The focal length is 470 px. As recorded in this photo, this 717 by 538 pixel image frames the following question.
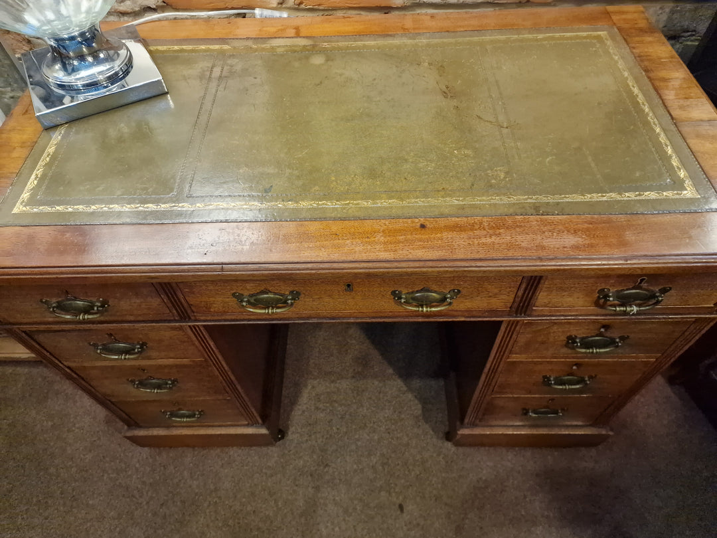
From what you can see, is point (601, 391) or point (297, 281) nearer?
point (297, 281)

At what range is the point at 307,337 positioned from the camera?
1673 millimetres

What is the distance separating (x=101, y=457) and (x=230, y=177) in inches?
43.1

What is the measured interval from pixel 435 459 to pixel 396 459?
11 centimetres

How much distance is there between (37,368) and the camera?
161 cm

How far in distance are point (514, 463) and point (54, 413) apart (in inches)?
56.5

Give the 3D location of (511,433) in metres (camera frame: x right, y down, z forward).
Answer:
(0.42, 0.45, 1.31)

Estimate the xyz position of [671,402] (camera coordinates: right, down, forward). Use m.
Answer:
(0.97, 0.41, 1.47)

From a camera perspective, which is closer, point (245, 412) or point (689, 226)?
point (689, 226)

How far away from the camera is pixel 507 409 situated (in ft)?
4.08

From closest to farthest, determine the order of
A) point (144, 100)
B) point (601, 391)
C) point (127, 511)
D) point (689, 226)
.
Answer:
point (689, 226)
point (144, 100)
point (601, 391)
point (127, 511)

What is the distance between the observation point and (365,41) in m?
1.06

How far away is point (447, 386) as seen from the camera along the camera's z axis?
1.48 meters

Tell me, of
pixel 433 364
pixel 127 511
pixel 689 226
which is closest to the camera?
pixel 689 226

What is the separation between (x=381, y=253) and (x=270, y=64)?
1.84 feet

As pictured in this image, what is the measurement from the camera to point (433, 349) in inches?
64.1

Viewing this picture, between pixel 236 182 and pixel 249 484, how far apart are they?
956mm

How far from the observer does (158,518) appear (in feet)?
4.32

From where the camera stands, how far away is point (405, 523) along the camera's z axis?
1291 mm

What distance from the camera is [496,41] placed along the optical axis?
1043mm

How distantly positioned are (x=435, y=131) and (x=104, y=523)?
4.43 ft

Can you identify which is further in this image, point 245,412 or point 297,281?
point 245,412

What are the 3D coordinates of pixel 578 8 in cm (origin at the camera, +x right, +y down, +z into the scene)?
(51, -60, 109)
